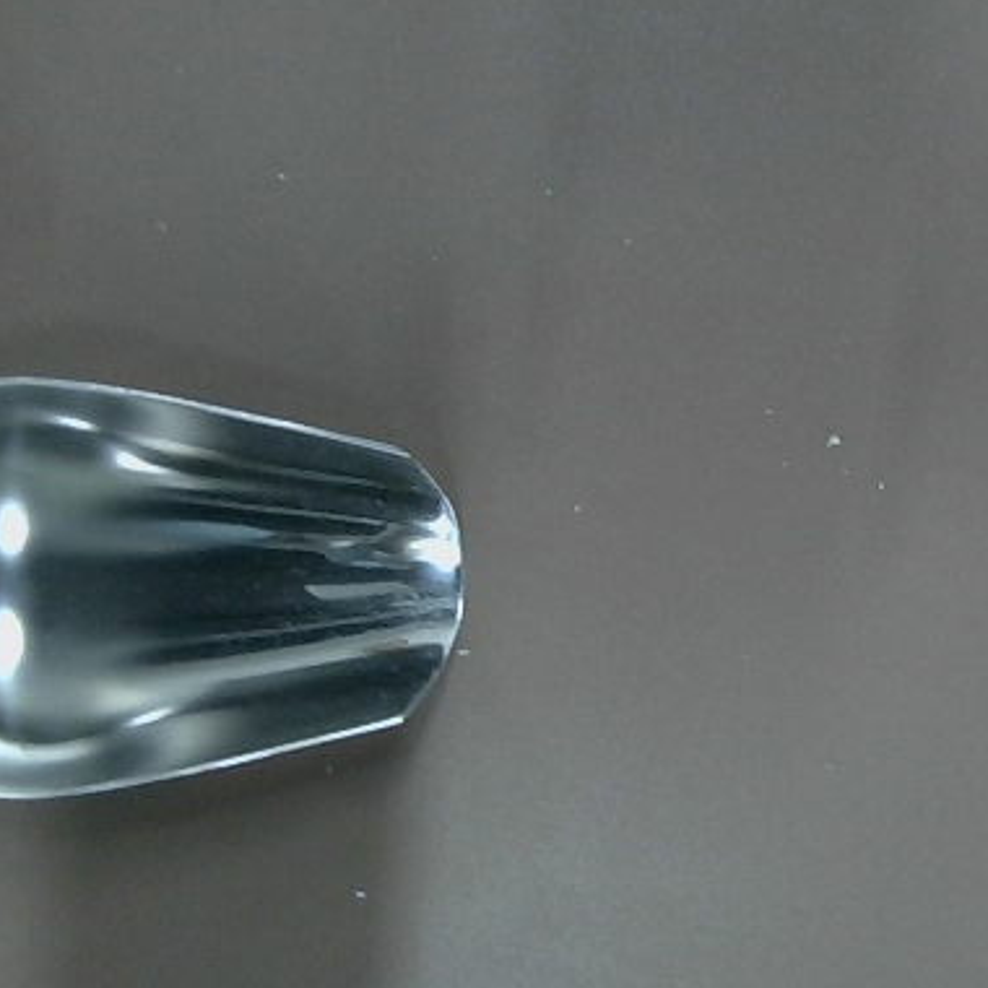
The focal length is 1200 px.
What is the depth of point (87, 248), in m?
0.316
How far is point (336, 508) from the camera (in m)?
0.311
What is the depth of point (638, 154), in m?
0.318
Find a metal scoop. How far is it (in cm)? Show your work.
Location: (71, 588)
Edge pixels: (123, 391), (123, 786)
Size in the image = 786 − 391 = 395 px
Physical size ≈ 9.5 cm
Distance = focal length × physical size / size in the image = 1200 × 9.5 / 395 = 28.9 cm
